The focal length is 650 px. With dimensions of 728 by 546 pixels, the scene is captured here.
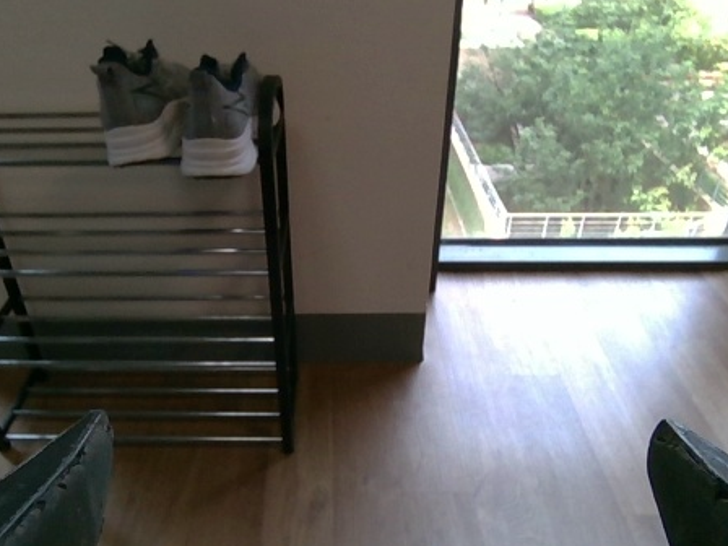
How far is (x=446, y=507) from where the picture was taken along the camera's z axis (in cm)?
96.0

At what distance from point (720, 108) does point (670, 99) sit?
0.110 m

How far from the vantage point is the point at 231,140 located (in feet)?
2.341

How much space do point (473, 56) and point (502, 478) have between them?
0.804m

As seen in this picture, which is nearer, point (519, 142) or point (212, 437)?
point (212, 437)

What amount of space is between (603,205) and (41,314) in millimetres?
1197

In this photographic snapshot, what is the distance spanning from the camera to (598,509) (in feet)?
3.186

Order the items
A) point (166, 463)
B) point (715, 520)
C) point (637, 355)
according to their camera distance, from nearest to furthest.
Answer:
point (715, 520) < point (166, 463) < point (637, 355)

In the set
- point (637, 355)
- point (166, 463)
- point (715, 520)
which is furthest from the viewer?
point (637, 355)

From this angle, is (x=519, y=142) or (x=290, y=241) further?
(x=519, y=142)

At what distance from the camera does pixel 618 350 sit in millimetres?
1319

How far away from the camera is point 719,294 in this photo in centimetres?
148.5

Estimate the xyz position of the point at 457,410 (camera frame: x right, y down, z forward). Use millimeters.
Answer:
(162, 241, 1137)

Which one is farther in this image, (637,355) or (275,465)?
(637,355)

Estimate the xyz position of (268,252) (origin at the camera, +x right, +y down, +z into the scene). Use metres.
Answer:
(-0.123, -0.026, 0.833)

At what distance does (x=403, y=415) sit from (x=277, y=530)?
1.012ft

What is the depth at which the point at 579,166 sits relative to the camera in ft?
4.742

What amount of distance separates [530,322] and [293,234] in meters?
0.592

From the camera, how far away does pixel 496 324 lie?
4.450 ft

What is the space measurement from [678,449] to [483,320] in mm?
1281

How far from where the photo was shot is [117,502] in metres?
0.914

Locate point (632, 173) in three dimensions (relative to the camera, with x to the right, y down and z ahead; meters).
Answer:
(0.591, -0.220, 1.460)

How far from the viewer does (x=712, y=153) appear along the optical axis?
144.4 centimetres
